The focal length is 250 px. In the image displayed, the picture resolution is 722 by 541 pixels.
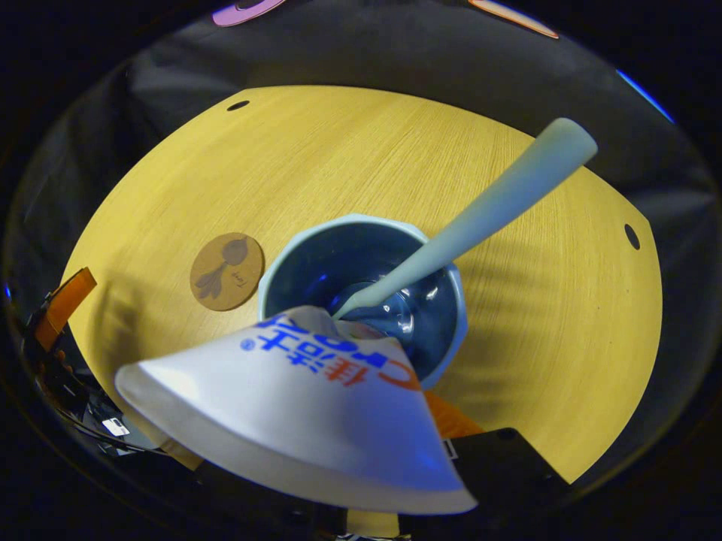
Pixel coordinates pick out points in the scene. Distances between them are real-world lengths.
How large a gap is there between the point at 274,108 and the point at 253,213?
0.972ft

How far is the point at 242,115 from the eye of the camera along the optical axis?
327mm

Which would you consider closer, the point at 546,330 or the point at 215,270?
the point at 546,330

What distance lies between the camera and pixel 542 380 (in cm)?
14.7

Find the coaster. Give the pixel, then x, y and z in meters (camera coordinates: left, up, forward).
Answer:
(227, 271), at (0.126, 0.000, 0.202)

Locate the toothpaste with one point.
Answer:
(292, 406)

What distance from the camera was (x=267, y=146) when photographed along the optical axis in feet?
0.898

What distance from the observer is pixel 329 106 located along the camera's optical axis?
1.044 feet

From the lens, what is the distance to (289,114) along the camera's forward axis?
31.1cm

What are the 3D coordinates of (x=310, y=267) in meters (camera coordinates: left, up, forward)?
(0.028, 0.002, 0.134)

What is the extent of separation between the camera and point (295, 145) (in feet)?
0.889

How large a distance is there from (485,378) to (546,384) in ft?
0.233

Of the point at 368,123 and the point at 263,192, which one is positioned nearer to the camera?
the point at 263,192

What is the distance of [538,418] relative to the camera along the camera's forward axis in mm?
131

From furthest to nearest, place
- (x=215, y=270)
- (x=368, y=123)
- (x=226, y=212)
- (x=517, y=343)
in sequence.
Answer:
1. (x=368, y=123)
2. (x=226, y=212)
3. (x=215, y=270)
4. (x=517, y=343)

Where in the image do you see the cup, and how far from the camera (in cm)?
(312, 270), 13.7 cm

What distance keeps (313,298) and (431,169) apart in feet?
0.687

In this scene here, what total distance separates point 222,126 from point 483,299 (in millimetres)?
511

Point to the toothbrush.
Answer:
(480, 214)

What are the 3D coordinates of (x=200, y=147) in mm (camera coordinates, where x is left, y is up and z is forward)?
(275, 240, 290)

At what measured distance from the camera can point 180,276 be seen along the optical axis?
20.3cm
